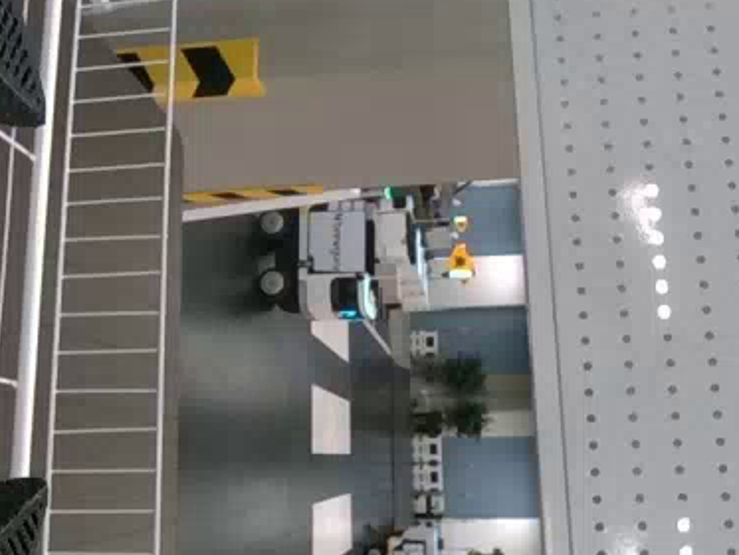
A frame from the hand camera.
**Find the real distance, not the image one, between the surface at 409,131 and the surface at 730,282. [metres]**
1.58

**Find the real distance, not the image one, between the surface at 527,133 and the surface at 343,149. [metres]**
1.64

**Find the real distance, not the image one, between the surface at 252,246 and the surface at 280,167. [metres]**
2.70

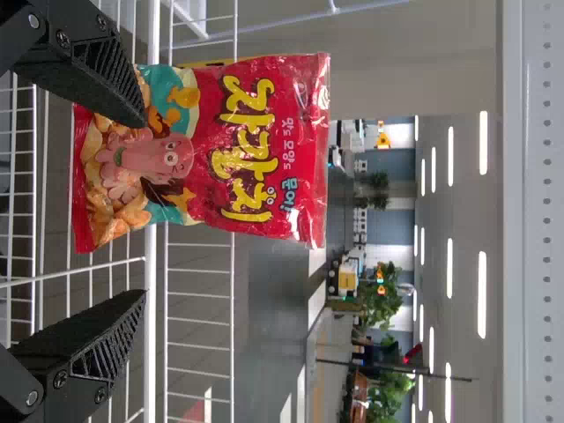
**Find the real distance, not the image one, between the surface at 268,229 and the surface at 369,49. [metres]**
1.24

**Find the real distance, not the image one, between the surface at 123,141 and the surface at 542,211. [metres]**
0.35

**Find the real distance, not the image one, between the surface at 212,25 and the surface at 392,44. [metres]**
0.74

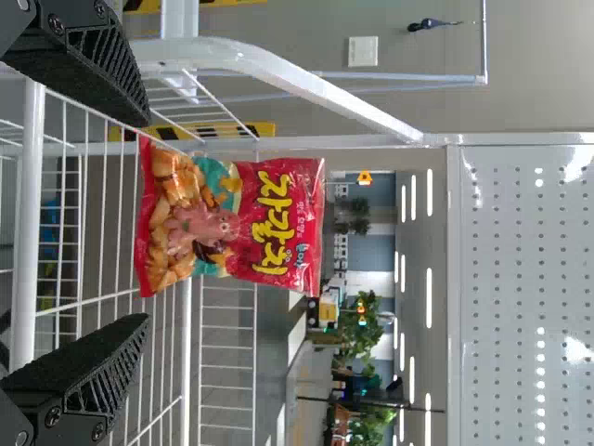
**Find the real distance, not the image one, between the surface at 322,15 and the surface at 489,110. [metres]**
0.78

**Find the real distance, not the image one, between the surface at 544,372 and the surface at 287,29. [metres]**
1.54

**Find the real distance, not the image one, between the surface at 394,140 and the surface at 570,67. [metres]**
1.33

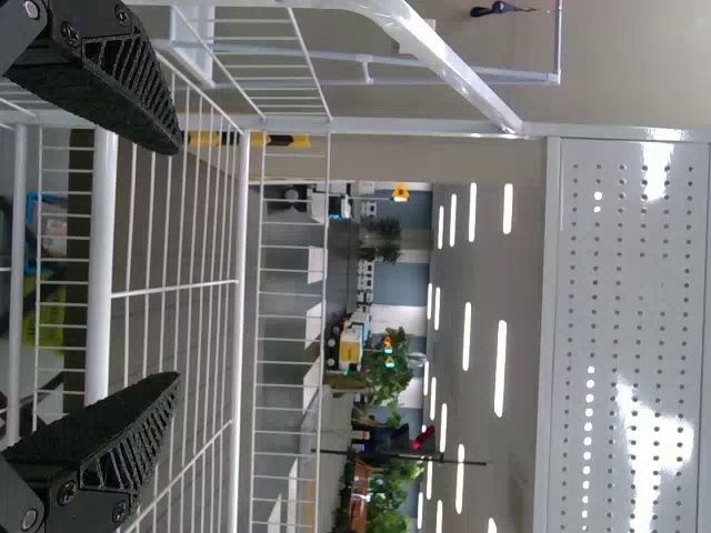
**Find the real distance, not the image one, between the surface at 633,79 and the surface at 536,101. [metres]**
0.32

**Find the real distance, not the image one, between the surface at 590,56 and the surface at 588,77. [metres]**
0.07

**Find the real distance, not the image one, between the surface at 630,48 and the surface at 593,41. [metres]**
0.12

